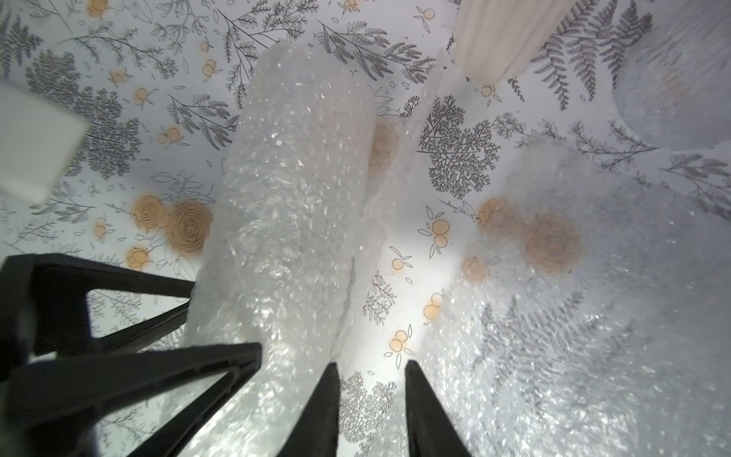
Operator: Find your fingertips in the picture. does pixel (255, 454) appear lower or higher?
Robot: Lower
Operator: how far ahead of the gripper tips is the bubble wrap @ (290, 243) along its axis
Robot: About 65 mm
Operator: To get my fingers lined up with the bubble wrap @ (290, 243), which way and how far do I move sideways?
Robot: 46 mm left
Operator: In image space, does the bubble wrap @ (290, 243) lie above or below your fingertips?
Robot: Above
